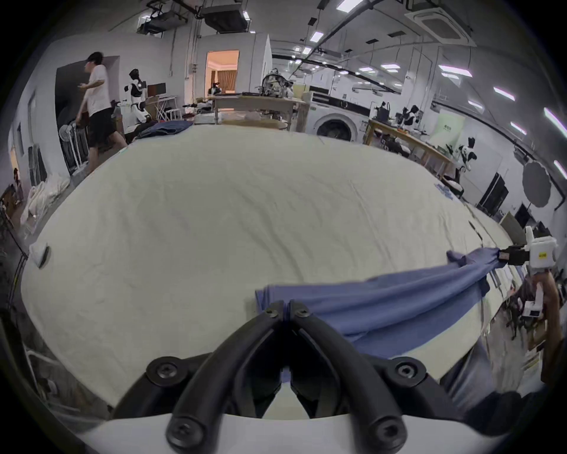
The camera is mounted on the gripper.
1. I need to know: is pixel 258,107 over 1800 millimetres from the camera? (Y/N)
N
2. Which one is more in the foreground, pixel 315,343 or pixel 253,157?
Pixel 315,343
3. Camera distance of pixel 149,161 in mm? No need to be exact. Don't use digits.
Four hundred eleven millimetres
